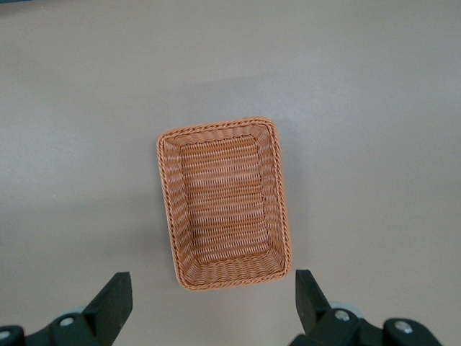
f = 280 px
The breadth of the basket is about 0.242 m.
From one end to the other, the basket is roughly 0.341 m.
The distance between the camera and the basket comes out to 0.615 m.
